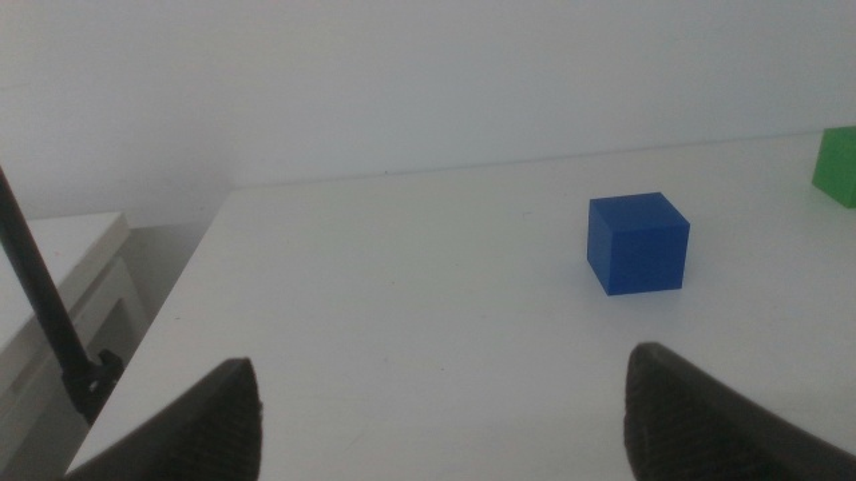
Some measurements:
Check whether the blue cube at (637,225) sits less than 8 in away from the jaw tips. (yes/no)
no
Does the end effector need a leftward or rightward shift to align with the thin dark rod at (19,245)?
left
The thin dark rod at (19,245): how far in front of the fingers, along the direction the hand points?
approximately 27.8 cm
